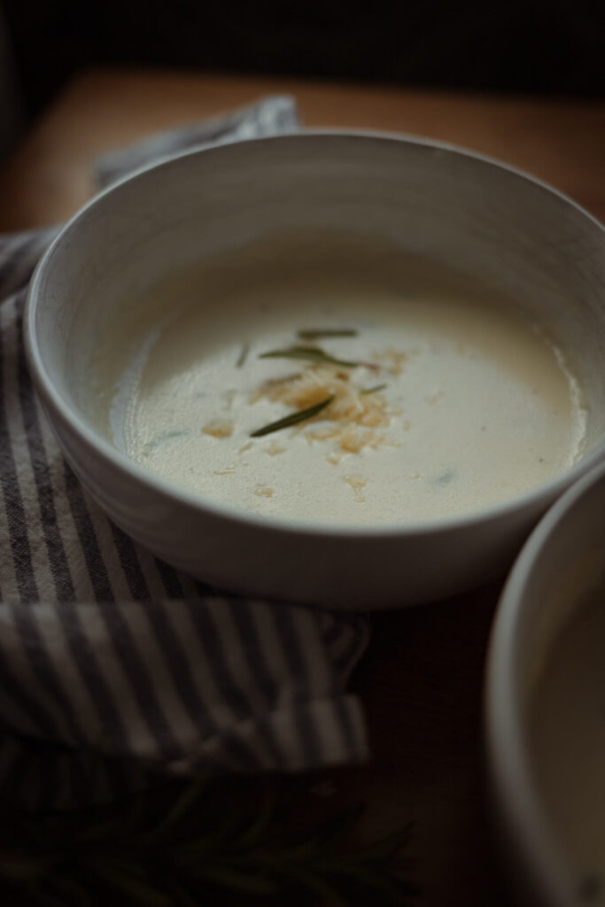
From the viewpoint of this photo, the rosemary sprig seen at (313, 356) is 14.4 inches away.
At full length, the rosemary sprig seen at (313, 356) measures close to 1.2 inches.
The distance of the creamy white soup seen at (338, 382) from the rosemary sprig seen at (313, 356) is about 0.5 inches.
Tip to tip, the creamy white soup seen at (338, 382) measures about 4.8 inches.
